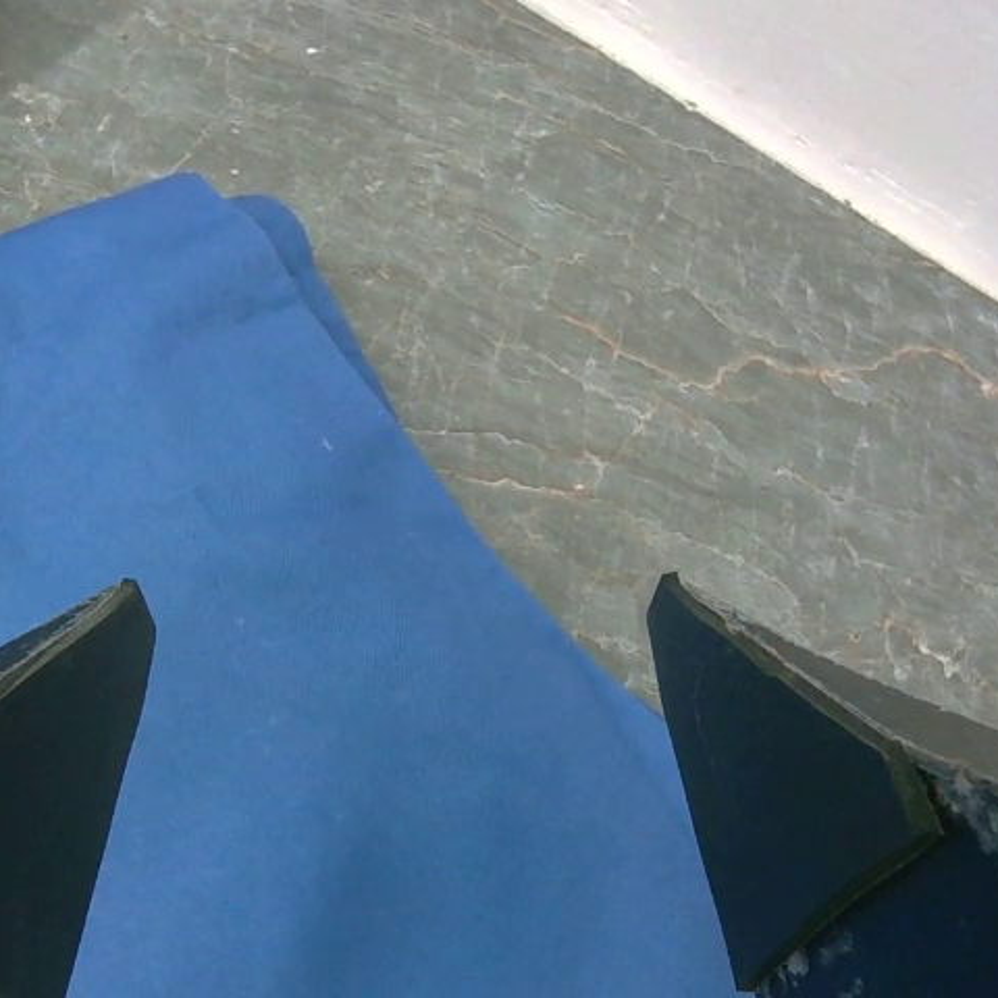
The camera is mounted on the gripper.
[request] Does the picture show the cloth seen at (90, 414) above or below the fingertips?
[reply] above
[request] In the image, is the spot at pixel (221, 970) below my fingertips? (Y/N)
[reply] Y
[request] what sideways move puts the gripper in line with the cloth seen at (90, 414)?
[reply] 3.7 inches to the left
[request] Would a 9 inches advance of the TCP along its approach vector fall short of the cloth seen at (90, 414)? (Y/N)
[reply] N
